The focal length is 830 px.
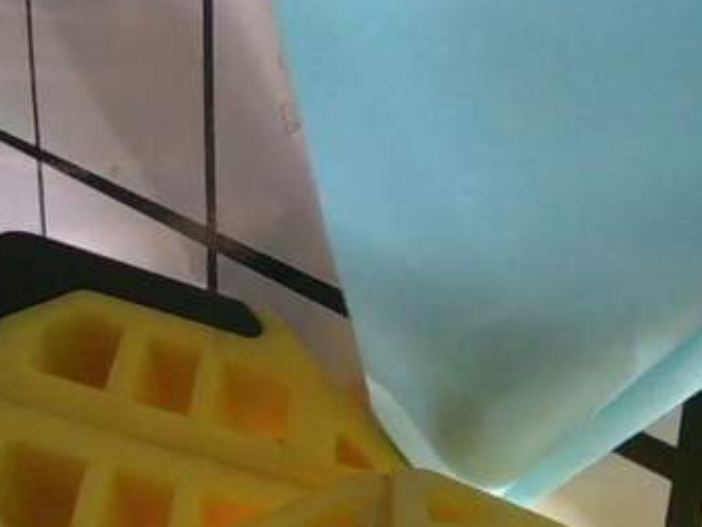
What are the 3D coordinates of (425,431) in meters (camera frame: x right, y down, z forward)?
(0.010, 0.023, 0.115)

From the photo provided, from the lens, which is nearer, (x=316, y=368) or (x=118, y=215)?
(x=316, y=368)

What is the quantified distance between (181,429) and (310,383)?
20 mm

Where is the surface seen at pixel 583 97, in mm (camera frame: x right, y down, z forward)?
(24, -17, 85)

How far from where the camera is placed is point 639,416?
0.292 ft

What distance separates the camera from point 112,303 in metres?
0.115

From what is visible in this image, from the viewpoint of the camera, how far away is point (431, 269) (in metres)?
0.110

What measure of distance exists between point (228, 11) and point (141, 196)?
0.056 m

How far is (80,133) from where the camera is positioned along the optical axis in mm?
205

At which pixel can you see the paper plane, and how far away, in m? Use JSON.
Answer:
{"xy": [646, 78], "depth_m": 0.079}

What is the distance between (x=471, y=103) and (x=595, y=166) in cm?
1.9

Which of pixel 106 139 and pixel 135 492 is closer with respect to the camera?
pixel 135 492

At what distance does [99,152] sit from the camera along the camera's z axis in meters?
0.197

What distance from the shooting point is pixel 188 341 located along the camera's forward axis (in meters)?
0.115

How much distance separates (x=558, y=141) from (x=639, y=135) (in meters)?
0.010

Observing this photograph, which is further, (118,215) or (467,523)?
(118,215)

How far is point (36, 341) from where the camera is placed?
0.107 meters

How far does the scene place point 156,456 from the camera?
0.337ft
